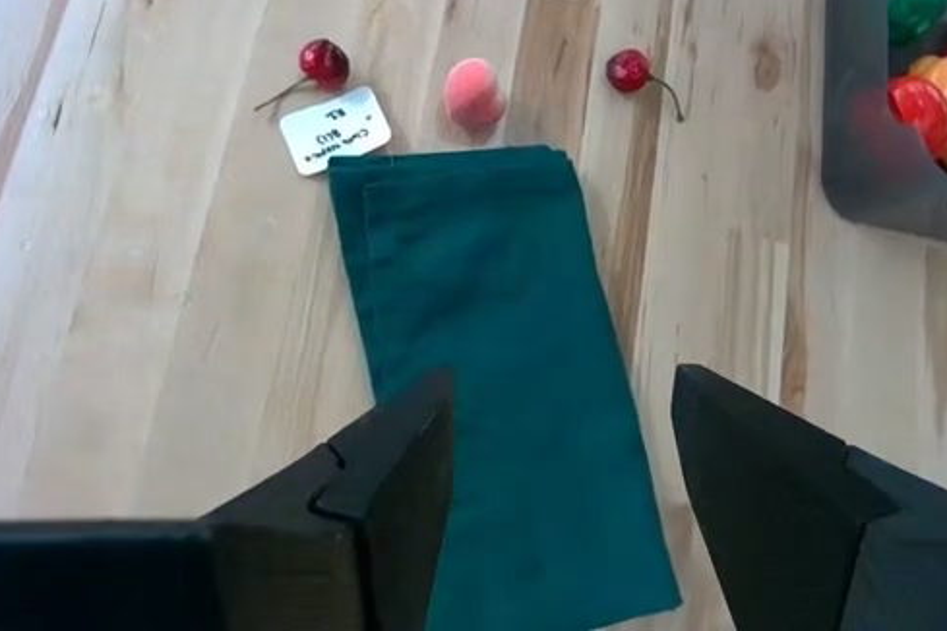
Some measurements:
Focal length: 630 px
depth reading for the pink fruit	314 millimetres
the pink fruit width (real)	29 millimetres
